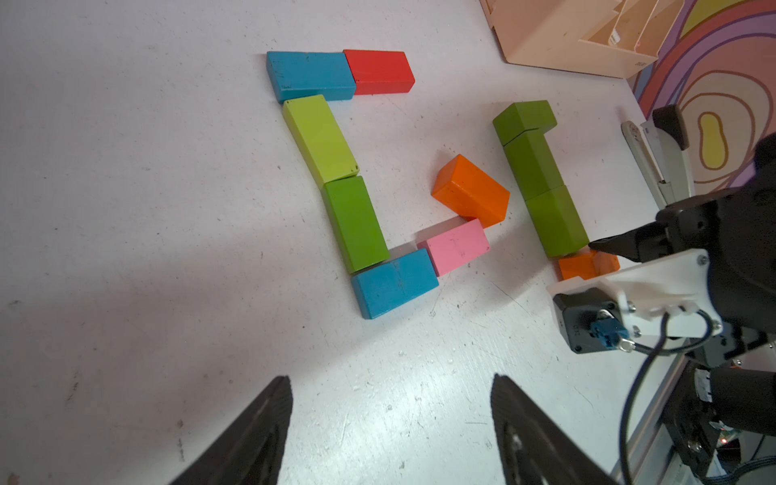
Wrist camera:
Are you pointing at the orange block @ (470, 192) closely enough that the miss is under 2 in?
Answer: No
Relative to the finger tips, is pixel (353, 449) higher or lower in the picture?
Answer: Lower
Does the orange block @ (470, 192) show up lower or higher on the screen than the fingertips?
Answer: Higher
